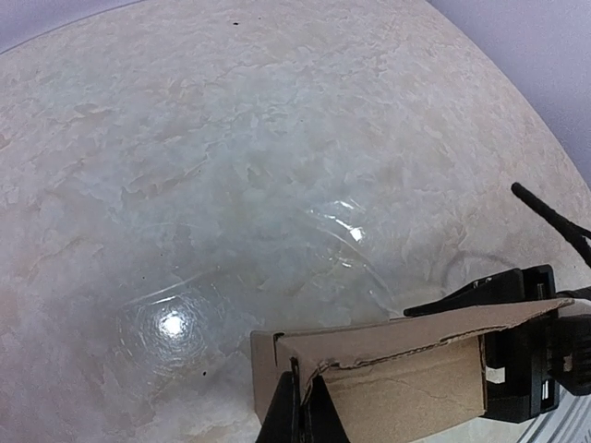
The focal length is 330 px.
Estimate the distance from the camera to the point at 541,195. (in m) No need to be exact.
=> ~0.36 meters.
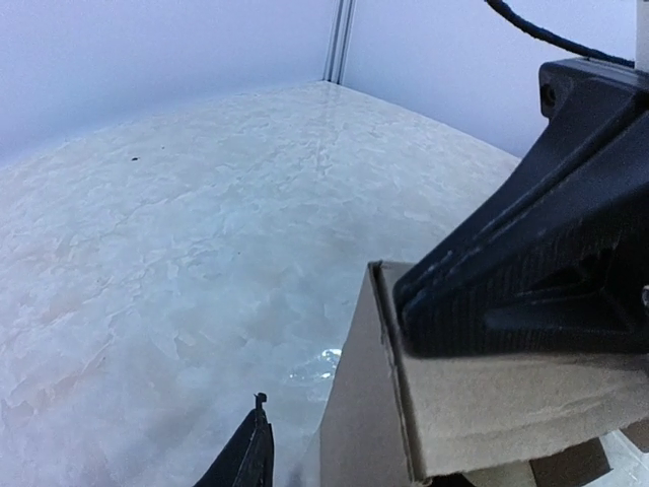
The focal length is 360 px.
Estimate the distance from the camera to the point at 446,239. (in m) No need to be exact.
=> ~0.07 meters.
